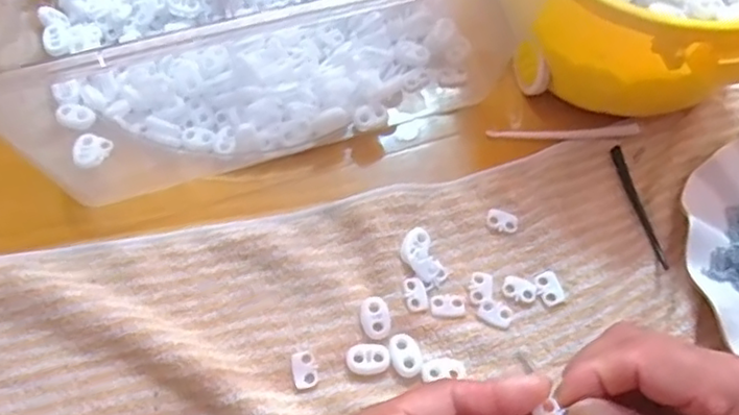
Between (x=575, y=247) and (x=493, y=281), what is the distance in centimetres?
5.4

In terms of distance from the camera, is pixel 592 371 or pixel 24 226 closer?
pixel 592 371

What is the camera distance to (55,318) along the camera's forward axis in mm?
338

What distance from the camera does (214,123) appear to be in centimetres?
40.4

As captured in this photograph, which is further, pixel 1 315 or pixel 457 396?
pixel 1 315

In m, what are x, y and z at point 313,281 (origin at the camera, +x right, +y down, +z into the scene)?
(-0.030, 0.040, 0.356)

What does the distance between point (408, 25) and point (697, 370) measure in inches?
10.72

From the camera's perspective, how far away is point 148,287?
13.87 inches

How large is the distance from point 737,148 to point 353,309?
0.809ft

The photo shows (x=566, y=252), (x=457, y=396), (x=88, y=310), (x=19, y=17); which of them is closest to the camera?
(x=457, y=396)

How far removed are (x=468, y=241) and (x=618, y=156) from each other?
114 mm

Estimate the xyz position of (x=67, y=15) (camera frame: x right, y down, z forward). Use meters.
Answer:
(-0.198, -0.126, 0.430)

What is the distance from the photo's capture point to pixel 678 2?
1.261ft

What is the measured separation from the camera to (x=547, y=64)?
1.310 ft

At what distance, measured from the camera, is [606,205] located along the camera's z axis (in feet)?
1.292

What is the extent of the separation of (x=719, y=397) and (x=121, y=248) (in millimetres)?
299

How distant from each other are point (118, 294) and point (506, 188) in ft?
0.747

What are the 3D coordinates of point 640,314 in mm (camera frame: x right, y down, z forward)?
(146, 58, 354)

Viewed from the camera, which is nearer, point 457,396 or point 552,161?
point 457,396

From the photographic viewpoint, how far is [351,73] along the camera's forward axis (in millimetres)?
403

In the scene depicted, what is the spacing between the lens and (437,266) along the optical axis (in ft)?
1.194

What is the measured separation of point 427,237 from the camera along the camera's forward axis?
36.9cm

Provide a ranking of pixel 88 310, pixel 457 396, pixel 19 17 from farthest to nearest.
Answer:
pixel 19 17, pixel 88 310, pixel 457 396
